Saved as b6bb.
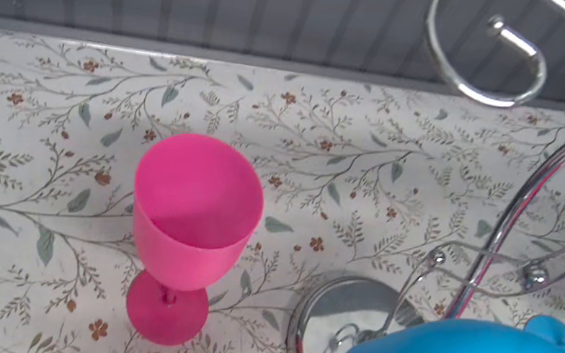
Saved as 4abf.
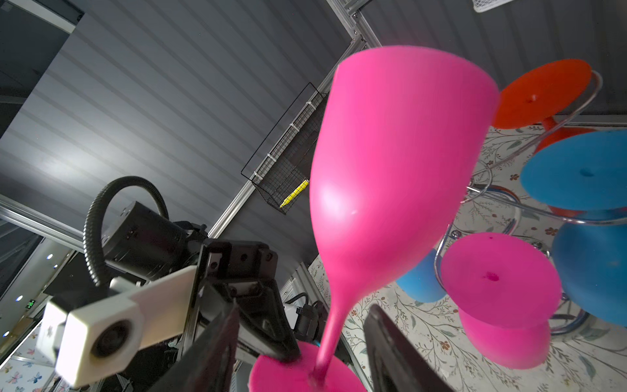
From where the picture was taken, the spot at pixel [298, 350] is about 5.5 inches away.
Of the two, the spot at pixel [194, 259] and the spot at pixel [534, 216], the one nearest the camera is the spot at pixel [194, 259].
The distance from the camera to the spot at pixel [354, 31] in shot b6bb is 26.7 inches.
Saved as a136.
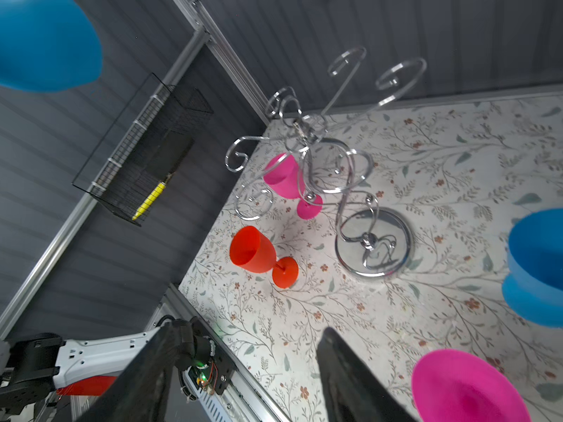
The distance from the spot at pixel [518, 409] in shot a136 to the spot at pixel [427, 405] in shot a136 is 2.8 inches.
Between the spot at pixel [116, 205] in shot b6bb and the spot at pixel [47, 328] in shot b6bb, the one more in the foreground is the spot at pixel [47, 328] in shot b6bb.
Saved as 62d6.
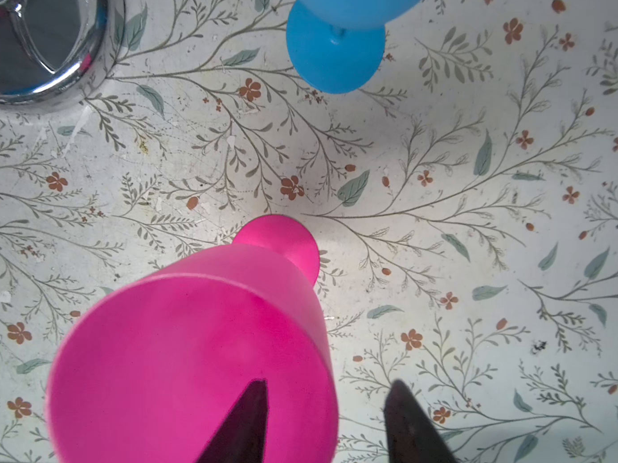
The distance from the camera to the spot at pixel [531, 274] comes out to 9.9 inches.
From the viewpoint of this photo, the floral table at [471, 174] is 9.4 inches away.
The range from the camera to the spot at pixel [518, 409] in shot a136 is 9.5 inches.
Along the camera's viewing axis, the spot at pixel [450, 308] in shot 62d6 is 10.2 inches out.
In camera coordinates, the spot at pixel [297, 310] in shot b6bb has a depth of 17.7 inches.
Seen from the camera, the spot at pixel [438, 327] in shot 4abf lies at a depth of 18.2 inches.
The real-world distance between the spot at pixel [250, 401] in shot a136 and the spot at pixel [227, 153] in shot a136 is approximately 26.7 inches.
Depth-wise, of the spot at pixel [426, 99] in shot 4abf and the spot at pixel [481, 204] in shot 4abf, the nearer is the spot at pixel [426, 99] in shot 4abf.
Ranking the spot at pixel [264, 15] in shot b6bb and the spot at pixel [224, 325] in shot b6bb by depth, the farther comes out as the spot at pixel [264, 15] in shot b6bb.
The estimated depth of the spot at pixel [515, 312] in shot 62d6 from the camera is 10.2 inches.
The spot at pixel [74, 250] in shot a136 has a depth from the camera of 23.1 inches.
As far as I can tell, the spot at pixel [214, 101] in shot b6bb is 22.8 inches from the camera.
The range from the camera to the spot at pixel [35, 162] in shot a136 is 19.4 inches.
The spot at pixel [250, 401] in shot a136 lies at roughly 19.8 inches from the camera.
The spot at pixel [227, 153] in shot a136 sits 33.1 inches from the camera.
